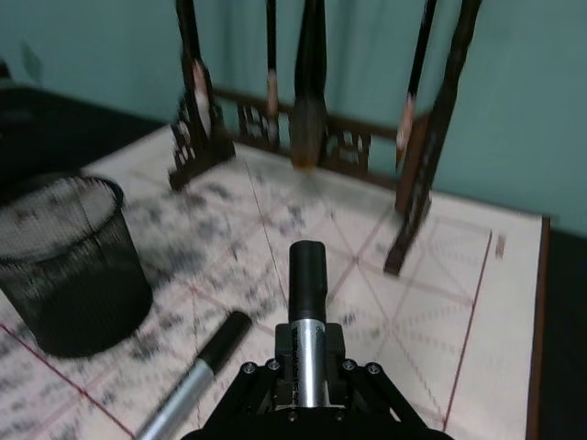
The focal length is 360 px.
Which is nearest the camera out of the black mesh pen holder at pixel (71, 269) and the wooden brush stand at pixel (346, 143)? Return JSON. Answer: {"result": "black mesh pen holder"}
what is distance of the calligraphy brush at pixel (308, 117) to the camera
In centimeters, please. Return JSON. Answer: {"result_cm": 29.4}
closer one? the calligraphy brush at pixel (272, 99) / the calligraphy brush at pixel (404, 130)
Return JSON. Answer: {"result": "calligraphy brush at pixel (404, 130)"}
